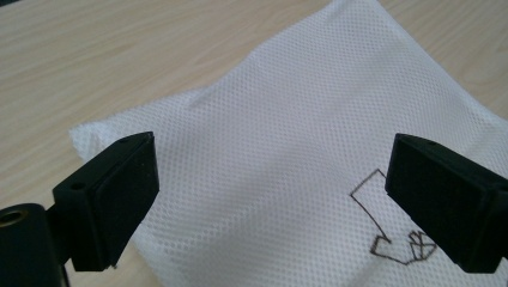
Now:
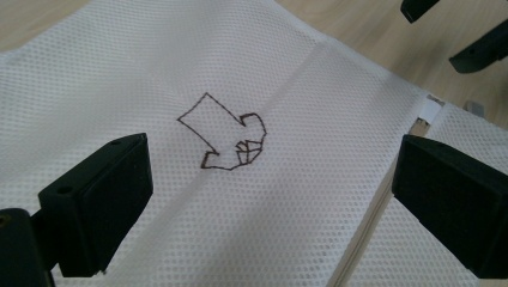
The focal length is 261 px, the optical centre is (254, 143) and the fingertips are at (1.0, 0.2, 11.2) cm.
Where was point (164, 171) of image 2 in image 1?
[334, 249]
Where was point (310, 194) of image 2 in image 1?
out of view
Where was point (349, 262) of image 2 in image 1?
out of view
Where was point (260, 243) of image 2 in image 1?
out of view
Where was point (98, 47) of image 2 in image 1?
[268, 101]
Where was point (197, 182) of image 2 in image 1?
[368, 269]
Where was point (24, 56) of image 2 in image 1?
[205, 100]
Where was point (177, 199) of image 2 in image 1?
[349, 284]
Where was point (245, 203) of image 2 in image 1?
out of view
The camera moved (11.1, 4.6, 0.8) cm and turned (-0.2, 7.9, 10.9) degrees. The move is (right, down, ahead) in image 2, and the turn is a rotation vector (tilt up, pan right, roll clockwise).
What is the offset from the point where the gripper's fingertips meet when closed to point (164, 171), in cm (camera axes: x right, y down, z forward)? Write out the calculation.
In image 1: (334, 249)
Lens distortion: small
With the camera's turn undone = (334, 249) rotated by (0.2, -7.9, -10.9) degrees = (314, 231)
Disparity in x = 314 - 164 = 150 px
Pixels from centre = 314 - 254 = 60 px
Depth = (focal length * move right - pixels from centre * move ahead) / disparity = (261 * 11.1 - 60 * 0.8) / 150 = (2897.1 - 48) / 150 = 2849.1 / 150 = 19.0 cm
Right of the camera = (x - centre x) * depth / focal length = (164 - 254) * 19.0 / 261 = -6.6 cm
Down from the camera = (y - centre y) * depth / focal length = (171 - 143) * 19.0 / 261 = 2.0 cm
Offset = (right, down, depth) - fingertips = (-6.6, 2.0, 19.0) - (1.0, 0.2, 11.2) = (-7.6, 1.8, 7.8) cm
Would the fingertips close on that exact spot? no
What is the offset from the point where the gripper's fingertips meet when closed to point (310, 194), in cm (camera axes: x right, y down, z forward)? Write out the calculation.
In image 1: out of view, so can't triangulate
Depth ~ 18.9 cm
Right of the camera = (x - centre x) * depth / focal length = (310 - 254) * 18.9 / 261 = 4.1 cm
Down from the camera = (y - centre y) * depth / focal length = (194 - 143) * 18.9 / 261 = 3.7 cm
Offset = (right, down, depth) - fingertips = (4.1, 3.7, 18.9) - (1.0, 0.2, 11.2) = (3.1, 3.5, 7.7) cm
Would the fingertips close on that exact spot? no
